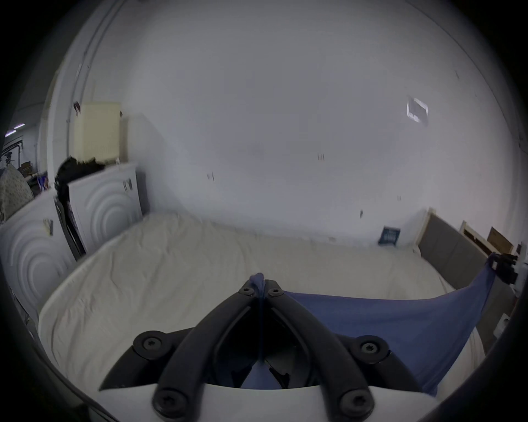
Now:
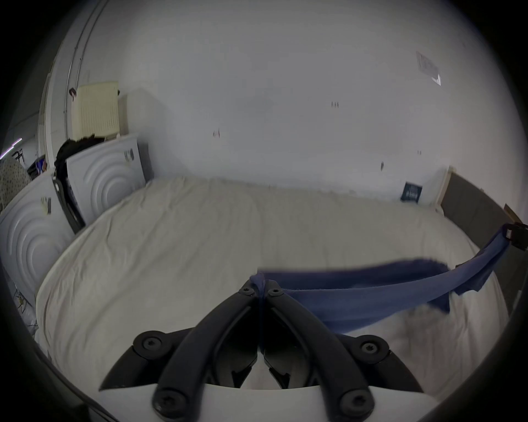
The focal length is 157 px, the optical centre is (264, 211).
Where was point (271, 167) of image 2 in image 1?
[259, 214]
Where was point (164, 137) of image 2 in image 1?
[162, 172]
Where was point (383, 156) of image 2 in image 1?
[363, 205]
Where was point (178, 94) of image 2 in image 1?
[177, 133]
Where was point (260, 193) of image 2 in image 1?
[247, 241]
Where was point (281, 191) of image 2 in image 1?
[266, 239]
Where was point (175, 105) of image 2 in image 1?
[174, 143]
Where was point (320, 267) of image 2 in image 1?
hidden
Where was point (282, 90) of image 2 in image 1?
[273, 143]
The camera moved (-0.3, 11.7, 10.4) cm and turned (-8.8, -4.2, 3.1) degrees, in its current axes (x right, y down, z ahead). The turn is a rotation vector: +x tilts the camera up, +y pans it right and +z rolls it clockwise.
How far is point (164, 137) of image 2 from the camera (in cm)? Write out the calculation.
Match in image 1: (162, 172)
Lens distortion: too large to triangulate
Estimated depth ≈ 87.2 cm
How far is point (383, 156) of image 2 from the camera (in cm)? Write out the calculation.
Match in image 1: (363, 205)
Lens distortion: too large to triangulate
Estimated depth ≈ 68.7 cm
